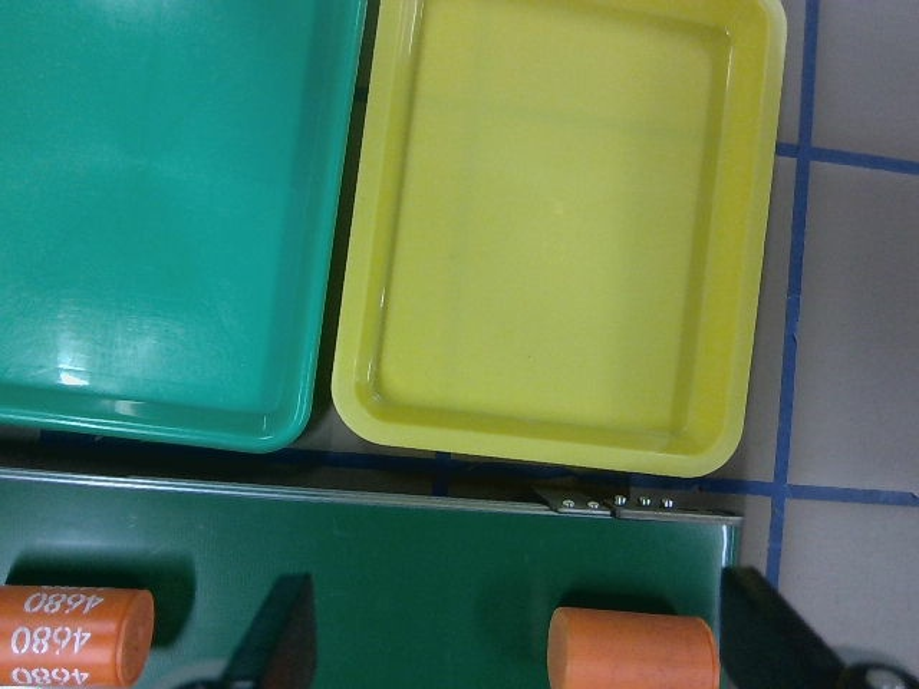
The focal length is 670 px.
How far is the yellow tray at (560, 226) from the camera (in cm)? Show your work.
Real span: about 26.2 cm
Edge pixels: (356, 197), (763, 242)
Span in the image = sqrt((763 - 356)^2 + (242 - 197)^2) = 409 px
Distance from the camera = focal length * real span / span in the image = 670 * 26.2 / 409 = 42.9 cm
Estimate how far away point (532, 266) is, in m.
0.444
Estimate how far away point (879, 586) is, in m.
0.472
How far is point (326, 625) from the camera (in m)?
0.364
